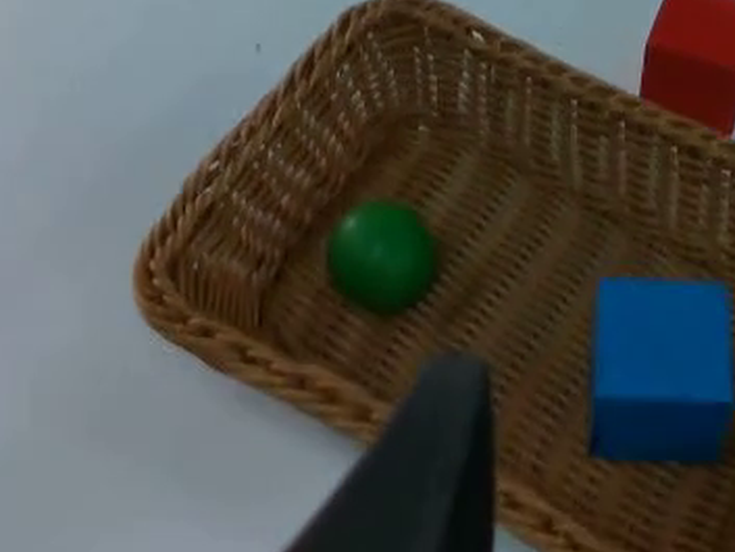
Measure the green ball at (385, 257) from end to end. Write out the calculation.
Actual span ≈ 4.6 cm
Edge pixels: (337, 225), (429, 286)
Span in pixels = sqrt((429 - 337)^2 + (286 - 225)^2) = 110 px
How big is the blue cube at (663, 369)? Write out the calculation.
Actual span ≈ 7.0 cm
Edge pixels: (663, 280), (663, 461)
Span in pixels = 461 - 280 = 181 px
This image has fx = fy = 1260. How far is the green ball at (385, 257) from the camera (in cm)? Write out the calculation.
Depth = focal length * actual span / span in pixels = 1260 * 4.6 / 110 = 52.7 cm
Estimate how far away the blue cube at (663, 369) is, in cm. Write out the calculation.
Depth = focal length * actual span / span in pixels = 1260 * 7.0 / 181 = 48.7 cm
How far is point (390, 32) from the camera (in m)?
0.582
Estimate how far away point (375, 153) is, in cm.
59.3
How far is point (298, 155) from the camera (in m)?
0.557
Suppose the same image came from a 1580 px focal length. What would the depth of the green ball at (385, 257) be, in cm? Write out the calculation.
Depth = focal length * actual span / span in pixels = 1580 * 4.6 / 110 = 66.1 cm
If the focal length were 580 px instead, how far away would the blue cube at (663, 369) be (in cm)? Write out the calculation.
Depth = focal length * actual span / span in pixels = 580 * 7.0 / 181 = 22.4 cm
